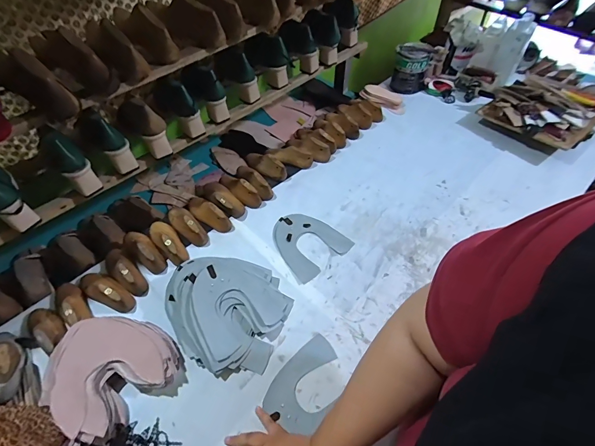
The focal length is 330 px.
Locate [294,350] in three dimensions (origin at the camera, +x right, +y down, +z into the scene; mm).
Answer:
(-5, 243, 625)

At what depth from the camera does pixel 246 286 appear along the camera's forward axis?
66.0cm

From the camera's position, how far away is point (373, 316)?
662mm

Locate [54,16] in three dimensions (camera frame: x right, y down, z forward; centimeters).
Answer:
(-59.2, -50.4, 80.0)

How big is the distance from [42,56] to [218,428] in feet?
2.61

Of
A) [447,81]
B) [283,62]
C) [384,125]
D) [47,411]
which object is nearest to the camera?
[47,411]

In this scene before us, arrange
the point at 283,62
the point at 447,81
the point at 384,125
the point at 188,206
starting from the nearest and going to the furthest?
the point at 188,206, the point at 283,62, the point at 384,125, the point at 447,81

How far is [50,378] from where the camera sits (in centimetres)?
54.8

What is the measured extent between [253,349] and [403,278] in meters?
0.35

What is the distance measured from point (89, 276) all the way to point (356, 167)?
28.13 inches

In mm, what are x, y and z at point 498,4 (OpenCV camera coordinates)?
(830, -904, 1358)

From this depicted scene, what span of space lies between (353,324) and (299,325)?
10.7cm

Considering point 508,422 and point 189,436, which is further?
point 189,436

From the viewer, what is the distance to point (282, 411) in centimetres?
56.1

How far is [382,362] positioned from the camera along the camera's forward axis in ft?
1.39

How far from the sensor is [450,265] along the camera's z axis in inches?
14.38

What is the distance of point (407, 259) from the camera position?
743mm

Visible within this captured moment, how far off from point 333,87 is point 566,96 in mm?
806

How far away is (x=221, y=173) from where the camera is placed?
112.8cm

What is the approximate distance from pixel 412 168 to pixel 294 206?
37.6 centimetres

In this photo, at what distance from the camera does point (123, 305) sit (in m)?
0.66

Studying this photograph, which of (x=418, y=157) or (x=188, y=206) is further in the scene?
(x=418, y=157)
